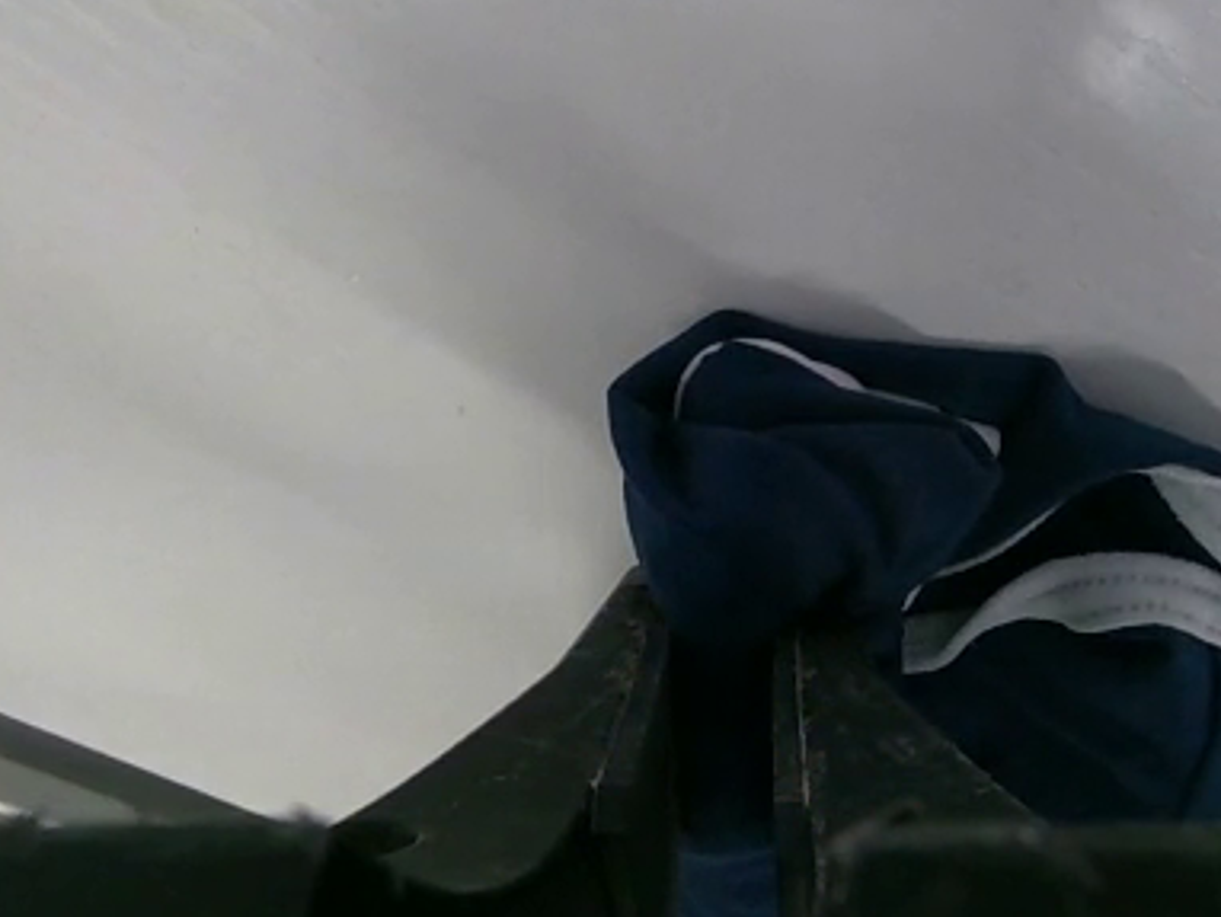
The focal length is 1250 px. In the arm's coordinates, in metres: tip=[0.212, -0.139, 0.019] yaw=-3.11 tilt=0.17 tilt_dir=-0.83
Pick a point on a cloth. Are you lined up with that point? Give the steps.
Cloth: at (1069, 579)
Where the gripper would land: (747, 519)
Error right in the image ≈ 0.039 m
Error up in the image ≈ 0.006 m, ignoring height (the point only appears below the landing spot because of the viewpoint)
Image right, in the arm's axes = (cos(yaw), sin(yaw)) = (cos(-3.11), sin(-3.11)) = (-1.000, -0.032)
Image up, in the arm's axes = (-sin(yaw), cos(yaw)) = (0.032, -1.000)
Move = error right * image right + error up * image up = 0.039 * (-1.000, -0.032) + 0.006 * (0.032, -1.000) = (-0.039, -0.007) m
Target = tip + move = (0.212, -0.139) + (-0.039, -0.007) = (0.173, -0.146) m
Distance to move = sqrt((-0.039)^2 + (-0.007)^2) = 0.040 m
Lined up (within 0.02 m)? 0.040 >= 0.02, so no
